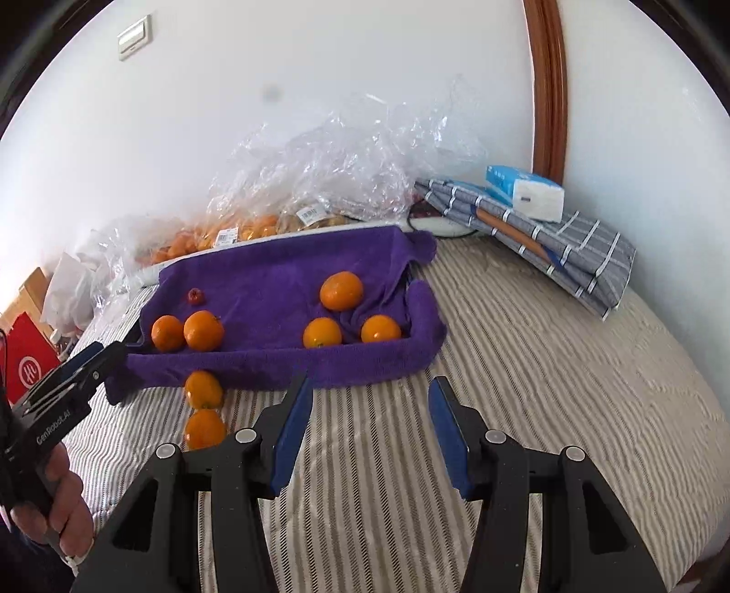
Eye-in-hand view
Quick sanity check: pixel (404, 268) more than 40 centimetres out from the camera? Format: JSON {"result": false}
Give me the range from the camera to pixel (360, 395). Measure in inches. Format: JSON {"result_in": 8.1}
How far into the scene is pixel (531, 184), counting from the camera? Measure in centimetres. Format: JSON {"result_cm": 31.8}
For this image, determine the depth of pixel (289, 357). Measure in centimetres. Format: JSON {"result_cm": 19.4}
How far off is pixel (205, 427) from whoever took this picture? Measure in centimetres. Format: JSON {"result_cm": 16.3}
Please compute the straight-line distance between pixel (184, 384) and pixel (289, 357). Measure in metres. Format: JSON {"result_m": 0.125}
